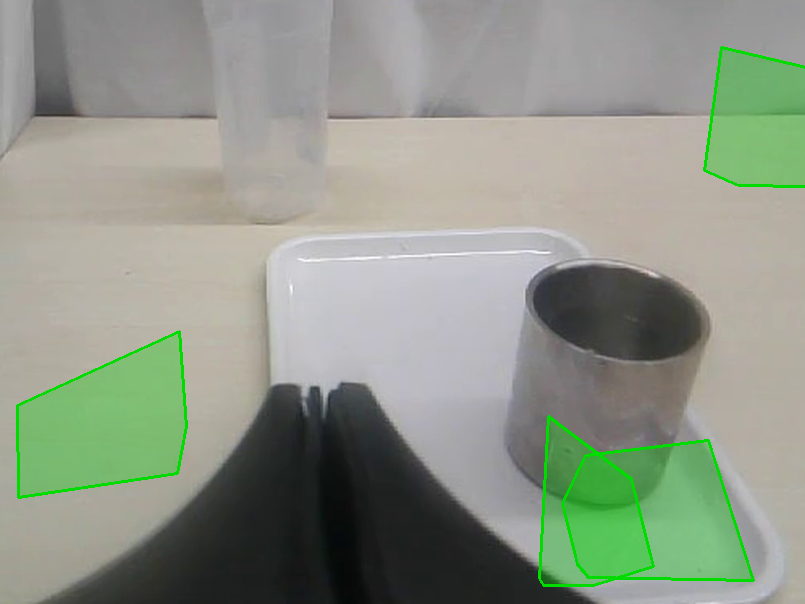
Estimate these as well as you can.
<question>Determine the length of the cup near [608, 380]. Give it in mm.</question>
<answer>105</answer>
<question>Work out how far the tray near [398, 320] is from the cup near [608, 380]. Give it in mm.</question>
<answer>152</answer>
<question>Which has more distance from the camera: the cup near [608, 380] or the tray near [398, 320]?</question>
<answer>tray</answer>
